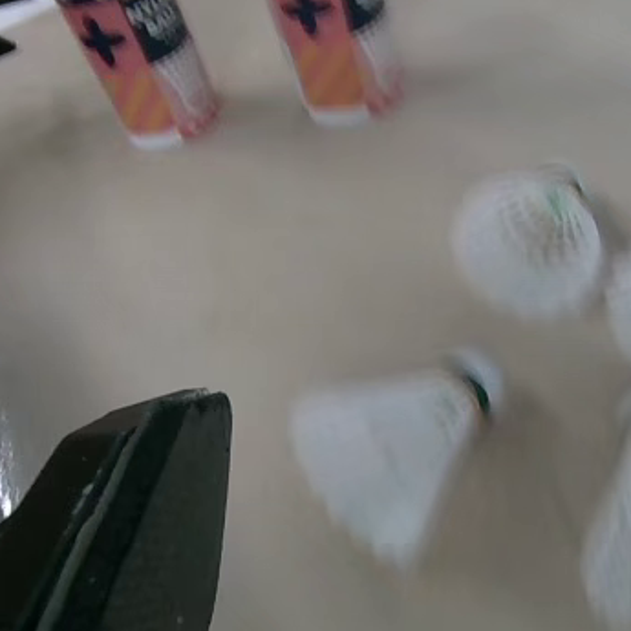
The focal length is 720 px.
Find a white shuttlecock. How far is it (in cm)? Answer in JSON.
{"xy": [527, 245], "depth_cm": 32.2}
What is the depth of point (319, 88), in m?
0.418
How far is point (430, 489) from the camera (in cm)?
24.7
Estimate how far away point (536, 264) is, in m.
0.314
